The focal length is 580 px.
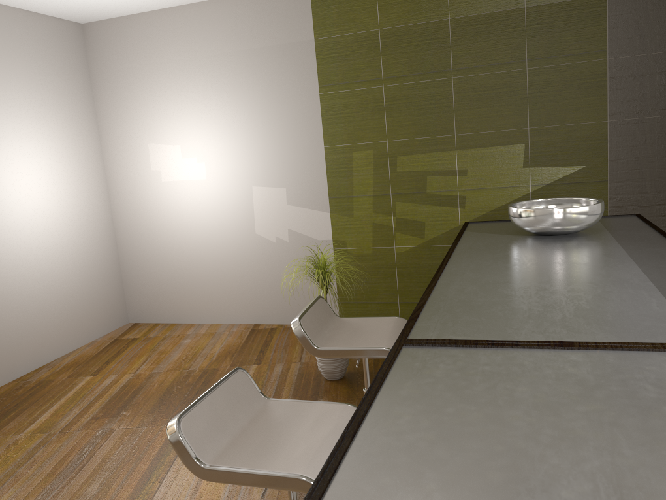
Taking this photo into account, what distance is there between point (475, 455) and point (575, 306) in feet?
2.07

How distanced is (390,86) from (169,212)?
89.2 inches

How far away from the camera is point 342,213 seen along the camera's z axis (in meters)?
4.73

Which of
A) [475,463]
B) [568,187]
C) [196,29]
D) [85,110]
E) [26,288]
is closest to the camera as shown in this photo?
[475,463]

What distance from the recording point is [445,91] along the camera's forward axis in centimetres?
430

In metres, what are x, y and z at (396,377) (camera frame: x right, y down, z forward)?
(0.10, 0.20, 0.91)

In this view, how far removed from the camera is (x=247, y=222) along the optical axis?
5006 millimetres

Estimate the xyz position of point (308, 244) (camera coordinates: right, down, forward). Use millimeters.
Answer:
(-206, -49, 4870)

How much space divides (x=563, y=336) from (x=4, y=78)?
4588 mm

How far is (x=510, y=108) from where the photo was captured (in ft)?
13.7

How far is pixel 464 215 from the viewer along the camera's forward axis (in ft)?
14.6

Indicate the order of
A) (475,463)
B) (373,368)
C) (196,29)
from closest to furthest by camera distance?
(475,463) → (373,368) → (196,29)

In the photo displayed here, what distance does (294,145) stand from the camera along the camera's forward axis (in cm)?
474

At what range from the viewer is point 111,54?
5.08 m

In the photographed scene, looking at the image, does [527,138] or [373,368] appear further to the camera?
[527,138]

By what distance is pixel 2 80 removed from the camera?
4.30 m

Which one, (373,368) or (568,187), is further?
(568,187)

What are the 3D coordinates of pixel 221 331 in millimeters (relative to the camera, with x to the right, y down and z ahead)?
(-973, 708, 5062)

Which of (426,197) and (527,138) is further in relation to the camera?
(426,197)

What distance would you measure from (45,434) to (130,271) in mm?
2294

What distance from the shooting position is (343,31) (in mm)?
4441

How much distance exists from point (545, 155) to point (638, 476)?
3.89 meters

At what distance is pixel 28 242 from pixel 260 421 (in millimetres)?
3588
